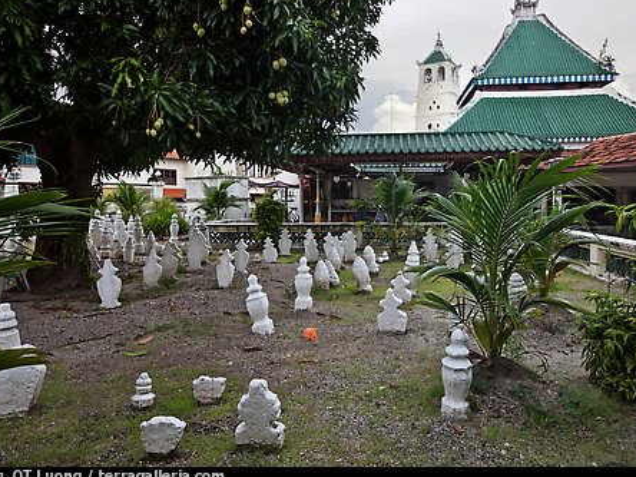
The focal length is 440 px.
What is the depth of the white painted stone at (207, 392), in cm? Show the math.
Edge pixels: (192, 387), (226, 387)
True span ≈ 25.3 cm
Span in the image = 226 − 192 = 34 px
Distance = focal length × true span ÷ span in the image = 440 × 25.3 ÷ 34 = 327.4 cm
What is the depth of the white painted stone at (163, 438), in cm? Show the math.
Edge pixels: (140, 427), (186, 427)
True span ≈ 27.1 cm
Span in the image = 186 − 140 = 46 px
Distance = focal length × true span ÷ span in the image = 440 × 27.1 ÷ 46 = 259.2 cm
